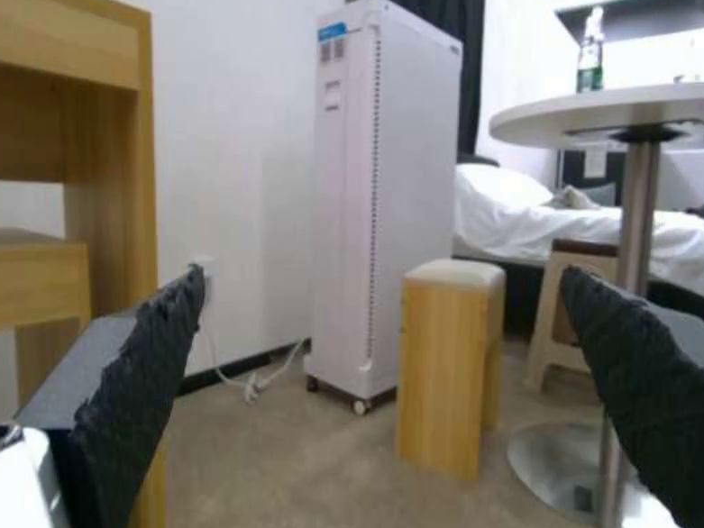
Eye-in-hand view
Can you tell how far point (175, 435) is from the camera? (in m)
About 1.310 metres from the camera.
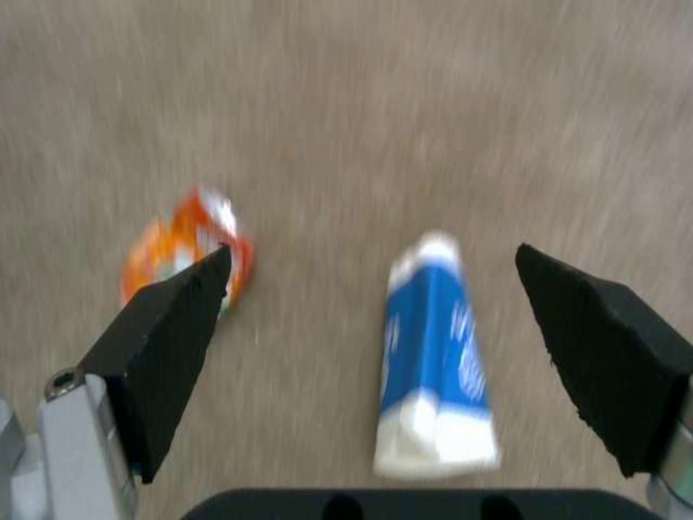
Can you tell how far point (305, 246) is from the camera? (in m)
About 0.331 metres from the camera.
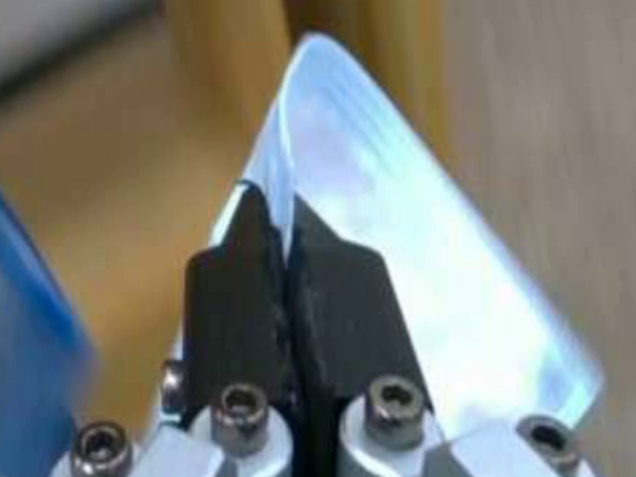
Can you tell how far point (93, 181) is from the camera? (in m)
About 0.712 metres from the camera.
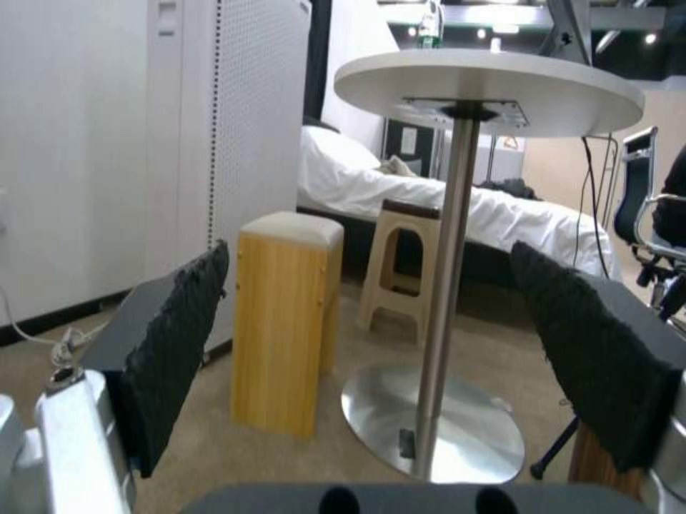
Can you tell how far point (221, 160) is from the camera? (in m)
About 1.049 metres from the camera.
